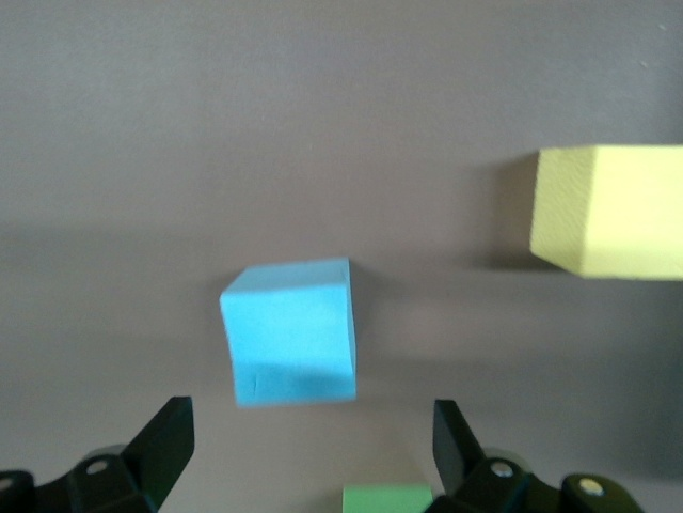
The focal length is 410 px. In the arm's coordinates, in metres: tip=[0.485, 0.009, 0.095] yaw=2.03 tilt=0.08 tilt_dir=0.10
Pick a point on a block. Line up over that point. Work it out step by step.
Block: at (291, 331)
Where the gripper would land: (322, 370)
Error right in the image ≈ -0.014 m
Error up in the image ≈ 0.021 m
Image right, in the arm's axes = (cos(yaw), sin(yaw)) = (cos(2.03), sin(2.03)) = (-0.443, 0.896)
Image up, in the arm's axes = (-sin(yaw), cos(yaw)) = (-0.896, -0.443)
Move = error right × image right + error up × image up = -0.014 × (-0.443, 0.896) + 0.021 × (-0.896, -0.443) = (-0.013, -0.022) m
Target = tip + move = (0.485, 0.009) + (-0.013, -0.022) = (0.472, -0.013) m
Length of the move = √((-0.013)² + (-0.022)²) = 0.026 m
Already lined up (within 0.02 m)? 0.026 ≥ 0.02, so no
